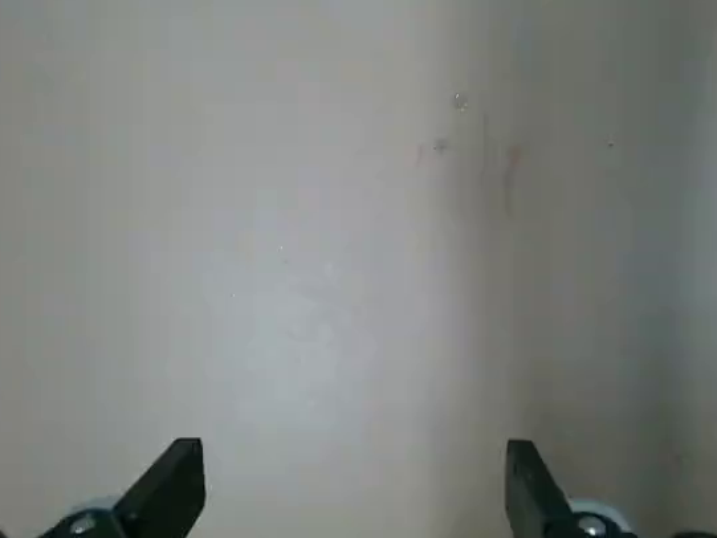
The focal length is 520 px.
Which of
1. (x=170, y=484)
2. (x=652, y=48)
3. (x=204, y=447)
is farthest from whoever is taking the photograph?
(x=204, y=447)

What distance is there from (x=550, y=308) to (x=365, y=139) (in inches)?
11.49

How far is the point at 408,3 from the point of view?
0.558 metres

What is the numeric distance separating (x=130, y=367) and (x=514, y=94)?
0.556 meters

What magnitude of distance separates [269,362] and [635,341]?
17.38 inches

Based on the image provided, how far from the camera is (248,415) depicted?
64.0 centimetres

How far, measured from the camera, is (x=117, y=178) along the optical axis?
0.606 m

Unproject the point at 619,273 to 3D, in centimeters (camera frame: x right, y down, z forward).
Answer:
(30.6, 0.5, 58.6)

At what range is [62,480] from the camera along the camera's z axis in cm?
66.7

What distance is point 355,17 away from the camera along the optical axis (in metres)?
0.564

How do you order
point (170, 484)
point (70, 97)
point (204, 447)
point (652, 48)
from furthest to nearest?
point (204, 447), point (70, 97), point (652, 48), point (170, 484)

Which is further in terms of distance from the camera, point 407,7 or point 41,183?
point 41,183

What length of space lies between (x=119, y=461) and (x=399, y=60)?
0.595 m

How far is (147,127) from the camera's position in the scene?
0.595m

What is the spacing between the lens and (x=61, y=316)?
635mm

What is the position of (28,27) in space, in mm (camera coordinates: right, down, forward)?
(-362, -266, 586)

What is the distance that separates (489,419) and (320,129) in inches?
15.76

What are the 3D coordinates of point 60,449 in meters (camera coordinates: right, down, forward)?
(-0.377, 0.230, 0.661)

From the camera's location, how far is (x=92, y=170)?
1.989 feet

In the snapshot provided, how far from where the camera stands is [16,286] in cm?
63.2

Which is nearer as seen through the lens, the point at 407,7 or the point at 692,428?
the point at 407,7

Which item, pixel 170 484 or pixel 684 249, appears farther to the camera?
pixel 684 249

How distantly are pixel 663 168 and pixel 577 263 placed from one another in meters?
0.142
